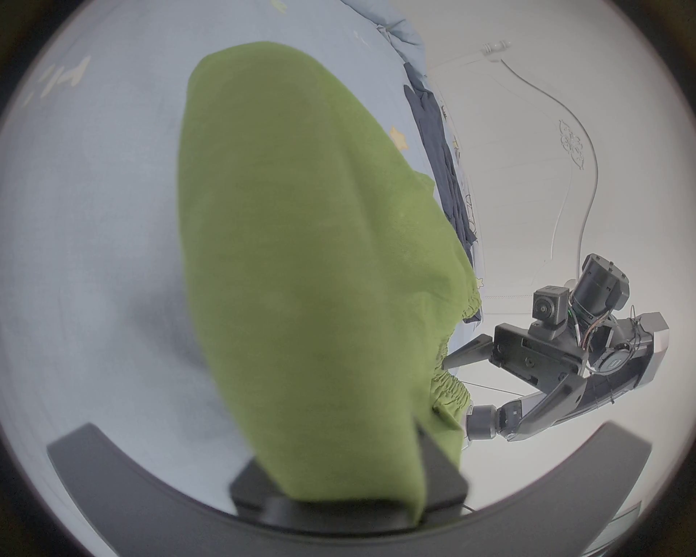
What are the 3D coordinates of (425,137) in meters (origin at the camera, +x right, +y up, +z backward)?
(0.164, 0.294, -0.319)

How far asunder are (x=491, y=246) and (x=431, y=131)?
21.50 inches

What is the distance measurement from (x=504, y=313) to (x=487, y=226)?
1.200 feet

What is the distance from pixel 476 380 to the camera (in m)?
0.674

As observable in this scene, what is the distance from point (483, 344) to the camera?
0.167m

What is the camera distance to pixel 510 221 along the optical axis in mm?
586

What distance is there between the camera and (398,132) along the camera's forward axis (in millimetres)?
221

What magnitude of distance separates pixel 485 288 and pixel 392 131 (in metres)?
0.745

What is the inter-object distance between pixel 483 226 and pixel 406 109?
24.31 inches

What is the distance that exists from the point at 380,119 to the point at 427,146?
0.668 ft

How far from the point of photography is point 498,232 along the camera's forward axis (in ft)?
2.053

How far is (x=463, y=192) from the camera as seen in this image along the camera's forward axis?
0.666m

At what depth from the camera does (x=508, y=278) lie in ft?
2.004

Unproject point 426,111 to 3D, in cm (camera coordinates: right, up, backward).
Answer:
(19.5, 40.9, -34.3)

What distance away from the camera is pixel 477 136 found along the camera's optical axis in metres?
0.617

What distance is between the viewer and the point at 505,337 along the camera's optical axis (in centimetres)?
15.6

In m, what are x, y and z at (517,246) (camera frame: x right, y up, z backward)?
(0.673, 0.126, -0.575)

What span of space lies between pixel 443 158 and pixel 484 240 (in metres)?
0.449
